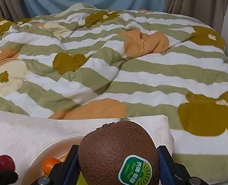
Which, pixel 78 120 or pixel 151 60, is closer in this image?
pixel 78 120

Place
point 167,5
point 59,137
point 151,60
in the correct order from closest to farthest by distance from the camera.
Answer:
point 59,137 < point 151,60 < point 167,5

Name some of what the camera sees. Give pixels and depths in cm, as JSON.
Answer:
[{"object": "red fruit", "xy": [5, 163], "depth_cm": 15.9}, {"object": "brown kiwi", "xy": [115, 163], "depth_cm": 8.6}, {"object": "green-striped flowered quilt", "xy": [107, 70], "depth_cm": 61.8}]

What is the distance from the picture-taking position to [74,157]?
9.8cm

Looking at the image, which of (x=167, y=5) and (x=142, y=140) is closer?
(x=142, y=140)

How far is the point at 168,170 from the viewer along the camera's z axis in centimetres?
8.1

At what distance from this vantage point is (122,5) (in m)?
1.246

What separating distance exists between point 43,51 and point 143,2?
2.978 feet

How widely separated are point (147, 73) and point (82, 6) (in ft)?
2.702

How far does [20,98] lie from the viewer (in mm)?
605

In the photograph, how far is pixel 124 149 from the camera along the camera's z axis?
3.54 inches

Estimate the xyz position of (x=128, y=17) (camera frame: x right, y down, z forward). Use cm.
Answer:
(8.2, -45.4, 91.6)

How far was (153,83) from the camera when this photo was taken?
587 millimetres

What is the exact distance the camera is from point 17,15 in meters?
1.228

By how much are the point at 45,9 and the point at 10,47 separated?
77.2cm

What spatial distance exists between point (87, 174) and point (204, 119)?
0.374 metres

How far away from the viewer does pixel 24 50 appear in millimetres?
831

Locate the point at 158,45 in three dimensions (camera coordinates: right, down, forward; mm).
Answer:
(200, -218, 707)
